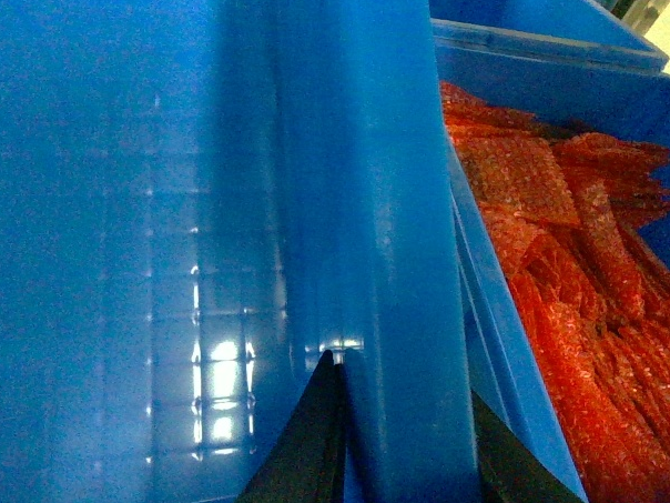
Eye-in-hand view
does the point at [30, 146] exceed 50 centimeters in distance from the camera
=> no
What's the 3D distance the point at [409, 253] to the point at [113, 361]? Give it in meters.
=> 0.188
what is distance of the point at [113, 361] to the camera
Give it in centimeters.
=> 20.8
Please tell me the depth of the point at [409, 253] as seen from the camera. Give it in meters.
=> 0.065
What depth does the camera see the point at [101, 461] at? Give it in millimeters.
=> 194
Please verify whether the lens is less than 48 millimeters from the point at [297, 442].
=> no
